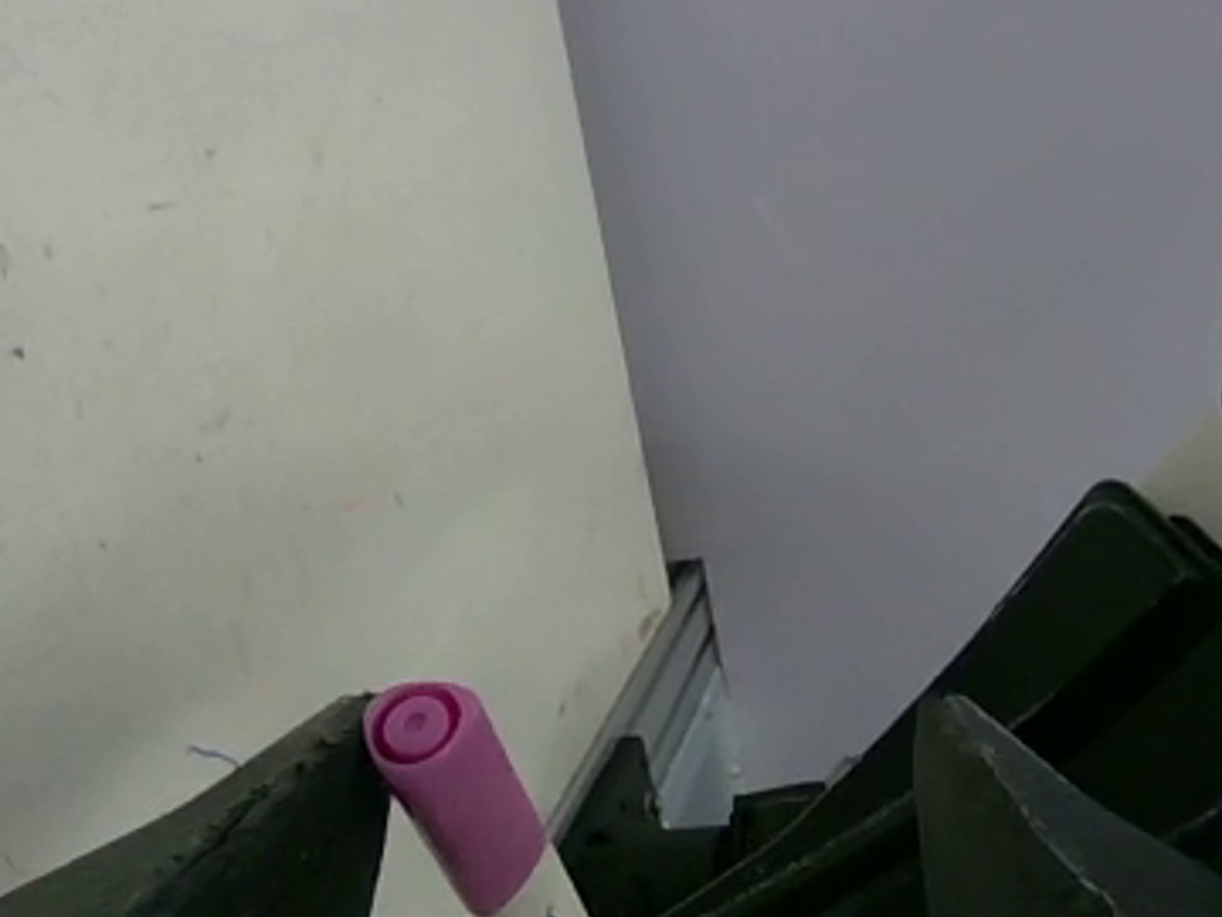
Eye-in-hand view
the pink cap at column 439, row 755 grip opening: 1.1 centimetres.
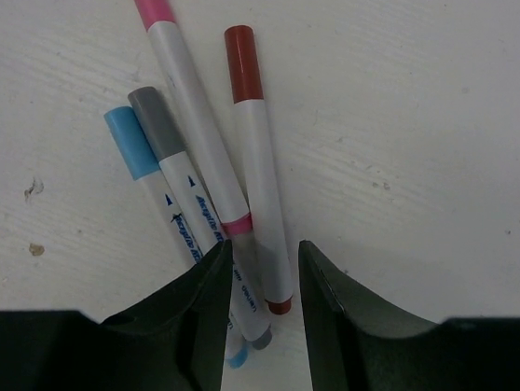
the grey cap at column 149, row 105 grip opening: 1.2 centimetres.
